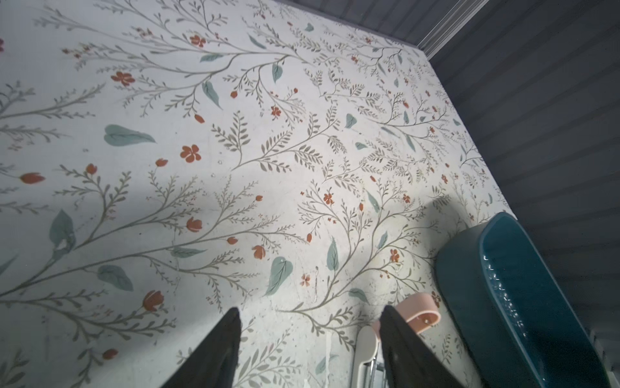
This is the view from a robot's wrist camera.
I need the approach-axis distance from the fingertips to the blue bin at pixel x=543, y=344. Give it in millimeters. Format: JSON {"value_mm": 128}
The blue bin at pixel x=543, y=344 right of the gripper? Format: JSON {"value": true}
